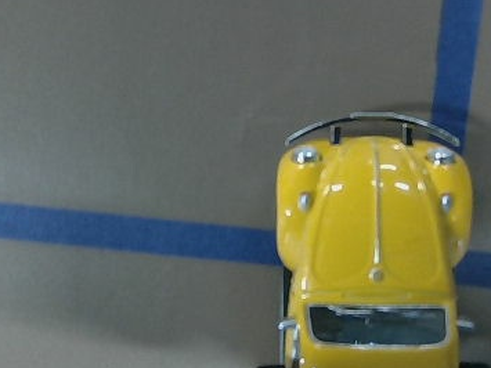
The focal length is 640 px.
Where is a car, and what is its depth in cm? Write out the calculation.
Location: (374, 205)
Endpoints: (285, 309), (457, 309)
Apparent size = 457 - 285 = 172 px
Real size ≈ 3.8 cm
Distance = focal length · real size / apparent size = 640 · 3.8 / 172 = 14.1 cm
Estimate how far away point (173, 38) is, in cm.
17.6
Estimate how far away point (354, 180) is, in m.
0.15
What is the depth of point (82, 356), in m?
0.18
